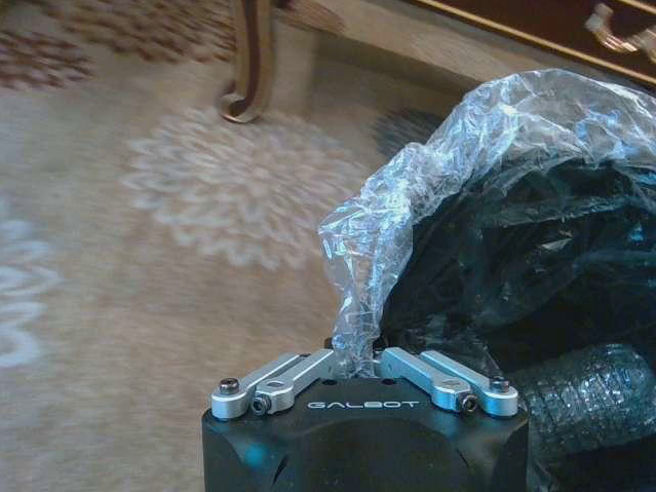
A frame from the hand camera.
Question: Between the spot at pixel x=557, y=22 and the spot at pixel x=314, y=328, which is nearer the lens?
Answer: the spot at pixel x=314, y=328

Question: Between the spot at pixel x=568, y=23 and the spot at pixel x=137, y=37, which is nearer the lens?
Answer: the spot at pixel x=568, y=23

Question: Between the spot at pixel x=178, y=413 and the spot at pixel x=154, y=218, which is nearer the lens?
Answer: the spot at pixel x=178, y=413

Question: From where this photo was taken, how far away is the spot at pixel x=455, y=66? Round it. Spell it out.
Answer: one hundred forty-three centimetres

